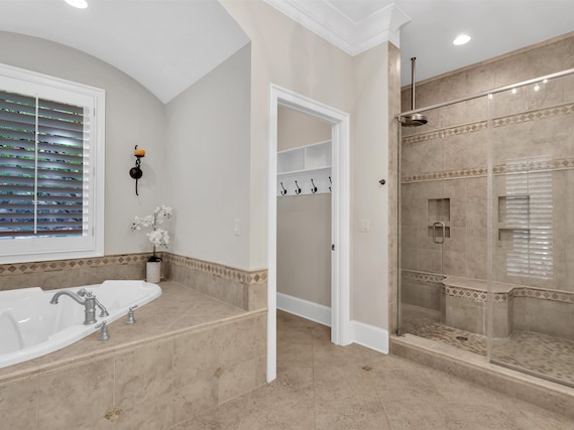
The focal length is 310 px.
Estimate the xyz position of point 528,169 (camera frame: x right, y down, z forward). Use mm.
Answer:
(1710, -321, 2111)

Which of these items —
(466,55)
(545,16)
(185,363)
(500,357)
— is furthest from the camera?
(466,55)

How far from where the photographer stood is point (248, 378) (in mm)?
2063

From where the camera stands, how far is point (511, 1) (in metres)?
2.38

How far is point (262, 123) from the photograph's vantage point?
220 centimetres

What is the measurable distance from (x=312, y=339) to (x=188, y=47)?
2753 mm

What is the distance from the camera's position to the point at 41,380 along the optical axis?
54.2 inches

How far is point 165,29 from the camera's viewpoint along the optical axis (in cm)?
235

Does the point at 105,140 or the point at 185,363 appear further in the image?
the point at 105,140

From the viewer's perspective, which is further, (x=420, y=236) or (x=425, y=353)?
(x=420, y=236)

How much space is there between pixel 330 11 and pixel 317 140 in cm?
129

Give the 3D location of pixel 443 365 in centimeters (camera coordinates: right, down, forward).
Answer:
(119, 114, 229)

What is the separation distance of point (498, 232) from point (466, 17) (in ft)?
6.05

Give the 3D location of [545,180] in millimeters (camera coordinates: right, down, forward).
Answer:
(1784, -236, 2051)

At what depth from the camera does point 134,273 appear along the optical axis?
3.03m

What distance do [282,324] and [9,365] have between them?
7.63ft

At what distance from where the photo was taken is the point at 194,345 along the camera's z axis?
184cm

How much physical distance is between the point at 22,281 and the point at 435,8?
395 cm

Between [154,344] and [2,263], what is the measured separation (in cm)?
160

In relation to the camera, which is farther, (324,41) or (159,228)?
(159,228)

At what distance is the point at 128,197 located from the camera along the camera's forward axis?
3.02 meters

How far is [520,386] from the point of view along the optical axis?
1.93 metres

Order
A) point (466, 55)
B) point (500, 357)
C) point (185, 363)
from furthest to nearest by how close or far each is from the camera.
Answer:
point (466, 55), point (500, 357), point (185, 363)
